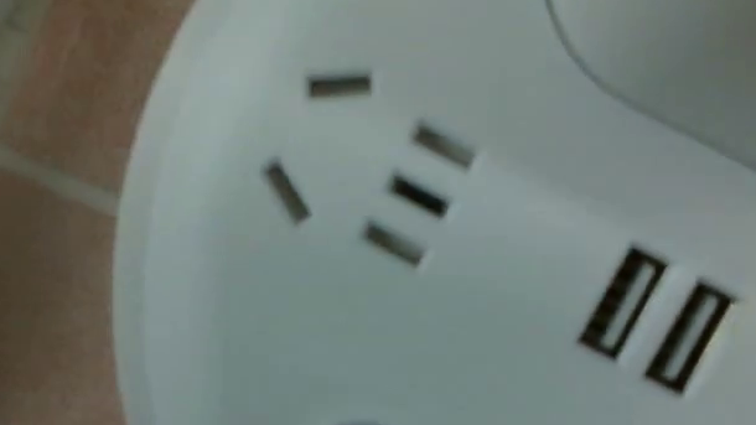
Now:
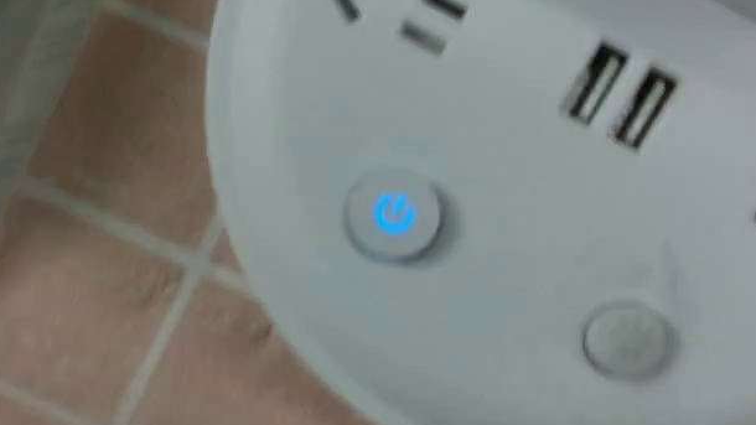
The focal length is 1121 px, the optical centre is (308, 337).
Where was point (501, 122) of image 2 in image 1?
[499, 359]
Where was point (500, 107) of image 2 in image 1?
[497, 339]
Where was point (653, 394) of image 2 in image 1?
out of view
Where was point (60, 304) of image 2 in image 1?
out of view
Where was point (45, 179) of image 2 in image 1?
out of view
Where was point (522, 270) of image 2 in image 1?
out of view
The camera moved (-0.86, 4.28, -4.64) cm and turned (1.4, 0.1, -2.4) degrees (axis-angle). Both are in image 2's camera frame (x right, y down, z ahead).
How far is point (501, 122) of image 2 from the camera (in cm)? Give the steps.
Match in image 1: (499, 359)
Lens distortion: small
Without the rotation = (499, 359) rotated by (-1.4, -0.1, 2.4) degrees = (495, 394)
Disparity in y = 394 - 122 = 272 px
Pixels from centre = 394 - 337 = 57 px
Depth = (focal length * move down - pixels from centre * move ahead) / disparity = (1121 * 4.28 - 57 * (-4.64)) / 272 = (4797.88 - (-264.48)) / 272 = 5062.36 / 272 = 18.6 cm
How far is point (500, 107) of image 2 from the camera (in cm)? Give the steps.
Match in image 1: (497, 339)
Lens distortion: small
Without the rotation = (497, 339) rotated by (-1.4, -0.1, 2.4) degrees = (494, 374)
Disparity in y = 374 - 107 = 267 px
Pixels from centre = 374 - 337 = 37 px
Depth = (focal length * move down - pixels from centre * move ahead) / disparity = (1121 * 4.28 - 37 * (-4.64)) / 267 = (4797.88 - (-171.68)) / 267 = 4969.56 / 267 = 18.6 cm
